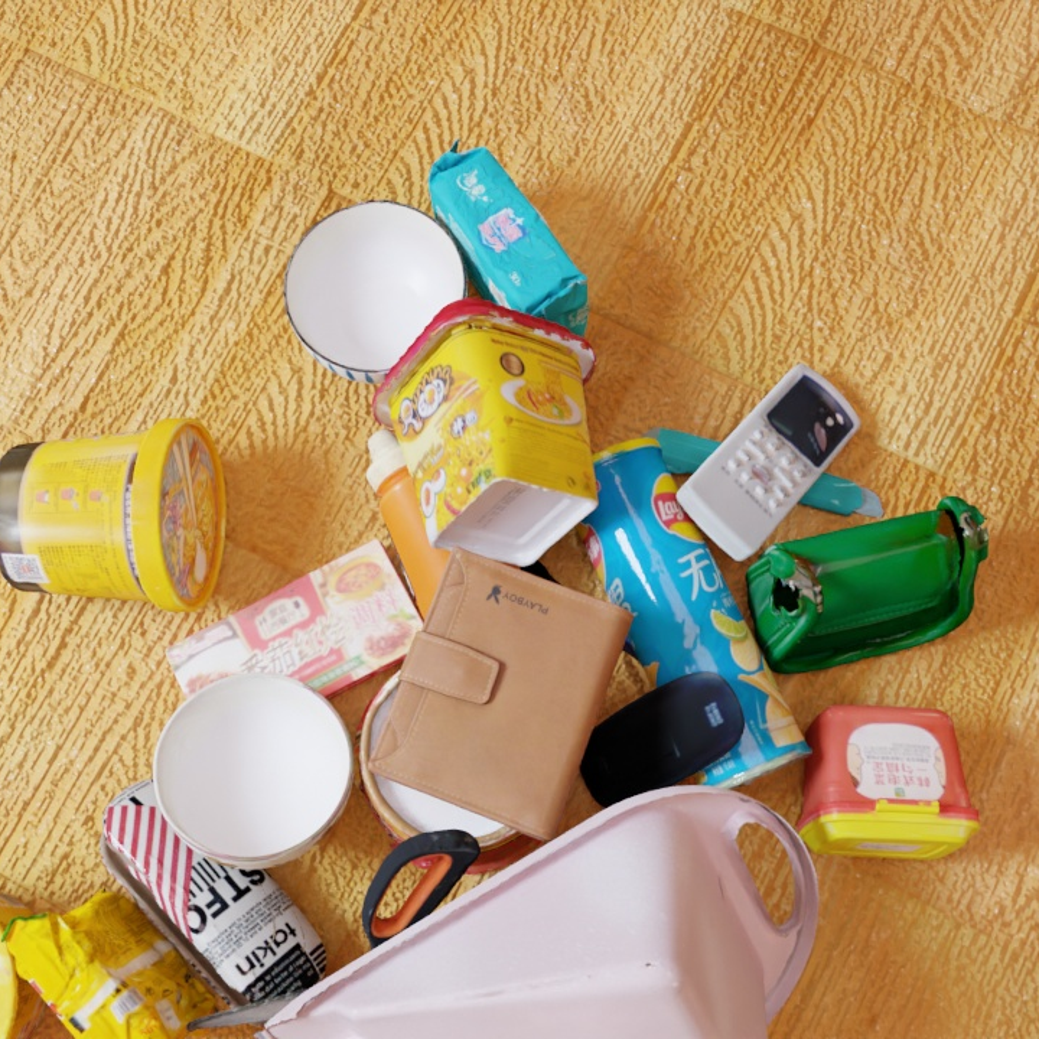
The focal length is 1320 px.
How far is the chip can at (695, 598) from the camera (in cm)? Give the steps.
Edges: (596, 454), (758, 777)
True size parallel to the image plane ≈ 21.7 cm
Apparent size = sqrt((758 - 596)^2 + (777 - 454)^2) = 361 px
Distance from the camera = focal length * true size / apparent size = 1320 * 21.7 / 361 = 79.3 cm
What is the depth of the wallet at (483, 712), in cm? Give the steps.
Edges: (542, 578), (455, 805)
True size parallel to the image plane ≈ 13.1 cm
Apparent size = sqrt((542 - 455)^2 + (805 - 578)^2) = 243 px
Distance from the camera = focal length * true size / apparent size = 1320 * 13.1 / 243 = 71.2 cm
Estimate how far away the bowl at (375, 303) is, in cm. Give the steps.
Edges: (433, 218), (305, 348)
True size parallel to the image plane ≈ 11.8 cm
Apparent size = sqrt((433 - 305)^2 + (348 - 218)^2) = 182 px
Distance from the camera = focal length * true size / apparent size = 1320 * 11.8 / 182 = 85.6 cm
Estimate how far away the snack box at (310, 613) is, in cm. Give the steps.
Edges: (183, 695), (403, 580)
True size parallel to the image plane ≈ 15.6 cm
Apparent size = sqrt((403 - 183)^2 + (695 - 580)^2) = 248 px
Distance from the camera = focal length * true size / apparent size = 1320 * 15.6 / 248 = 83.0 cm
